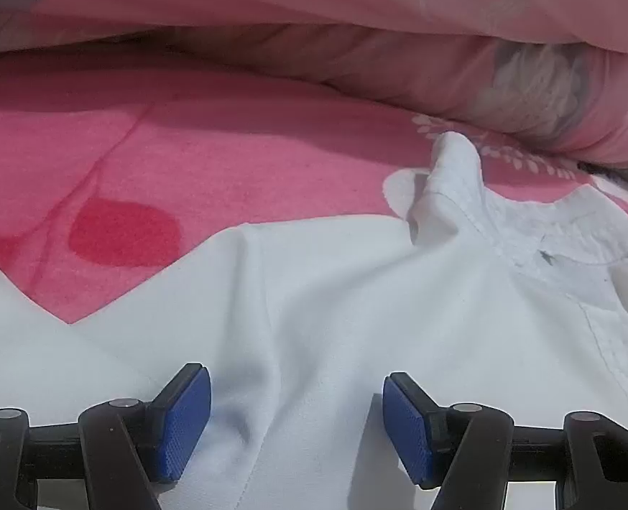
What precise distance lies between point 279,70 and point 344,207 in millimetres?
178

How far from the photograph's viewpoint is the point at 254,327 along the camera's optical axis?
0.543 feet

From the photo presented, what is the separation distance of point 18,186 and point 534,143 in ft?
1.60

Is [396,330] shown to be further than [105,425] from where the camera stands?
Yes

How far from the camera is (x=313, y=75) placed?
1.362 ft

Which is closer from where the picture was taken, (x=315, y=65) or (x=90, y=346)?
(x=90, y=346)

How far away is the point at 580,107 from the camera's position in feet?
1.64

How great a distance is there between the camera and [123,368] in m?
0.14

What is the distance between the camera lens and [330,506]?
0.406 ft

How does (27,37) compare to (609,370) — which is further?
(27,37)

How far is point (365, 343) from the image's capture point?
6.98 inches

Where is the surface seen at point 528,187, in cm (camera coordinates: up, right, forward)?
(5.7, 18.1, 42.7)

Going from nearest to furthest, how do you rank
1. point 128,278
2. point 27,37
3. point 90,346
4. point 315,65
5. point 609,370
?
point 90,346 < point 128,278 < point 609,370 < point 27,37 < point 315,65

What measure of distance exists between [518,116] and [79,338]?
46.6cm

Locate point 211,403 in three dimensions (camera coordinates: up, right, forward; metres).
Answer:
(-0.040, -0.028, 0.141)

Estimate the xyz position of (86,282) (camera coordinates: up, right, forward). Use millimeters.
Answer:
(-9, -77, 171)

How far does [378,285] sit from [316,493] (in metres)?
0.10

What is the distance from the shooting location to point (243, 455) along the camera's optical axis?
0.420 ft

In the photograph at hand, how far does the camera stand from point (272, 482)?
0.12m

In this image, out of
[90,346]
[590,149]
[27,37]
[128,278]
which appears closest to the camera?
[90,346]

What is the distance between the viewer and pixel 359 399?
15.7cm

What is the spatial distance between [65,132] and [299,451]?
197 millimetres

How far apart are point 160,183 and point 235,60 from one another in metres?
0.19
